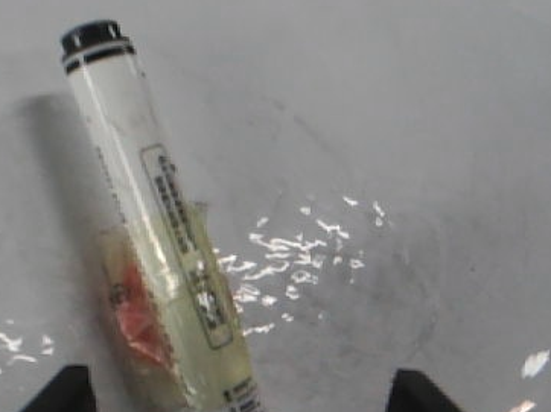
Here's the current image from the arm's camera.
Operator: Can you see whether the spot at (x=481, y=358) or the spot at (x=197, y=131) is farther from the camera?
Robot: spot at (x=481, y=358)
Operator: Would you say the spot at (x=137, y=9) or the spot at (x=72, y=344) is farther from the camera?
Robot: spot at (x=137, y=9)
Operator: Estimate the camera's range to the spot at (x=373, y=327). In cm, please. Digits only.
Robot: 21.1
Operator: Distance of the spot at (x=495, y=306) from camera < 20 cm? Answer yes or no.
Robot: No
